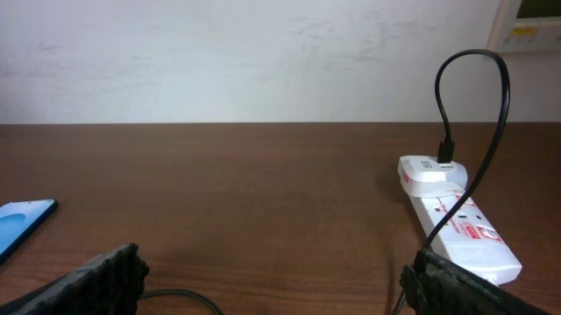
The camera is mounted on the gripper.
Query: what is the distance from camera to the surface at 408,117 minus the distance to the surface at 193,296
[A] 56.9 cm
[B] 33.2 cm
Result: [B] 33.2 cm
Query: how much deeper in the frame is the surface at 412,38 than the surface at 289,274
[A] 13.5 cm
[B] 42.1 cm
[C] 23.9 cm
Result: [C] 23.9 cm
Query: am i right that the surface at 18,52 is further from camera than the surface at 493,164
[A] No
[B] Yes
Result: [B] Yes
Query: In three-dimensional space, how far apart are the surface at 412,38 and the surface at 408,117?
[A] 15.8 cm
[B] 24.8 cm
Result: [A] 15.8 cm
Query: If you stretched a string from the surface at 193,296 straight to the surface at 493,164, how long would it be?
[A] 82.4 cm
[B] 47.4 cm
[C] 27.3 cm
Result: [B] 47.4 cm
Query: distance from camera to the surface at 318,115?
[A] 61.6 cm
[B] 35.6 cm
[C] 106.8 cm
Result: [A] 61.6 cm
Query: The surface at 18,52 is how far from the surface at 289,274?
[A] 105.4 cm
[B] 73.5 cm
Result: [B] 73.5 cm
